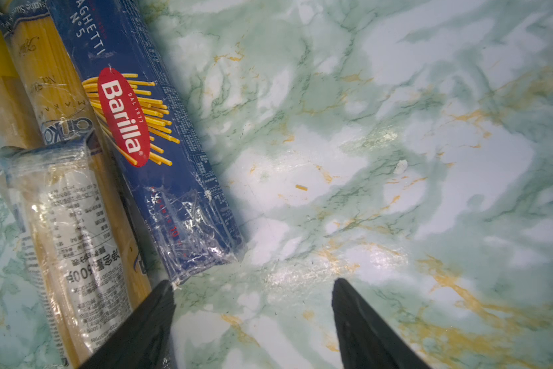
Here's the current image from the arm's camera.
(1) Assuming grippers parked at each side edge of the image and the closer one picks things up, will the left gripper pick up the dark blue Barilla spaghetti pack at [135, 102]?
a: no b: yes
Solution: b
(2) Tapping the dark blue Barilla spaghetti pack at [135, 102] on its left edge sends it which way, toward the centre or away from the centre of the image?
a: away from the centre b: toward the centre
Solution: b
